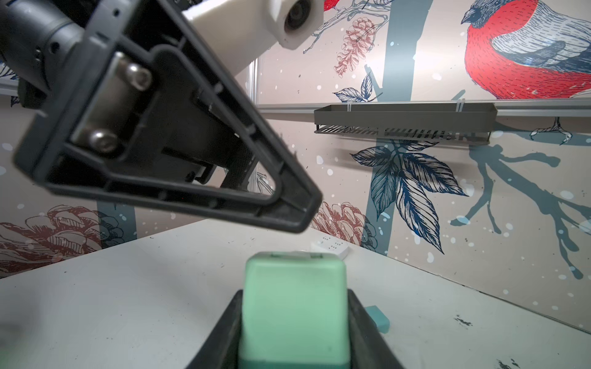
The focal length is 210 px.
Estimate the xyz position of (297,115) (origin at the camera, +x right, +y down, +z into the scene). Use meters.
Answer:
(0.010, -0.248, 0.836)

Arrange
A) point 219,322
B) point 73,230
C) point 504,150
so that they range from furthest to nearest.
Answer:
point 73,230, point 504,150, point 219,322

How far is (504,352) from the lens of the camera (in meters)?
0.36

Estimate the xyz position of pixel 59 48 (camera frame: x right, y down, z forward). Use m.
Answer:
(-0.120, -0.063, 0.106)

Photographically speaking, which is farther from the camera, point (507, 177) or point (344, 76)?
point (344, 76)

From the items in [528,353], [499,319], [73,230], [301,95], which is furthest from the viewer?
[301,95]

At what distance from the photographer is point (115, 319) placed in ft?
1.18

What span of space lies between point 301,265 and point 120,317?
0.46m

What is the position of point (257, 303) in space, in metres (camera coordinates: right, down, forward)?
(-0.014, 0.042, 0.077)

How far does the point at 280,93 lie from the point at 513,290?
91.2cm

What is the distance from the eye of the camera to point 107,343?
31.8cm

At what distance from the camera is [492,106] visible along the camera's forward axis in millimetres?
455

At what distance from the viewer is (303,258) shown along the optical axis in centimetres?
8.2

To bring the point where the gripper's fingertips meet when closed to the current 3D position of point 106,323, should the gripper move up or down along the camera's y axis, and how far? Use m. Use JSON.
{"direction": "down", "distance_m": 0.175}

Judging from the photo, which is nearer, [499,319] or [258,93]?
[499,319]

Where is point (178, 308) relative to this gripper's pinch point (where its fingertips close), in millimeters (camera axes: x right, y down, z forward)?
(-217, 175, 296)

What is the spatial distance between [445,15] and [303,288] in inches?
29.26

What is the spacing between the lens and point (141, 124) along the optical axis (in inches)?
2.90

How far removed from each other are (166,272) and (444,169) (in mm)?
752

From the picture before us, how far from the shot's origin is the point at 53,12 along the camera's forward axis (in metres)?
0.11

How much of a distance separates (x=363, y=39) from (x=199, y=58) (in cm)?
74.4

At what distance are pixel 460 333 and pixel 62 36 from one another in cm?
61.6

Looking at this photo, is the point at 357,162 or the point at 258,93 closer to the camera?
the point at 357,162

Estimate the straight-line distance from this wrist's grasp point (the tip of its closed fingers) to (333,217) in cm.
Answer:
70.7

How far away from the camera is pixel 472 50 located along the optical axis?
20.07 inches

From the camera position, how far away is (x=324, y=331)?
75 mm

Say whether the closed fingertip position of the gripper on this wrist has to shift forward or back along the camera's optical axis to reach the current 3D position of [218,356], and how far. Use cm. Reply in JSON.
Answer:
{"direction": "back", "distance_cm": 3.3}
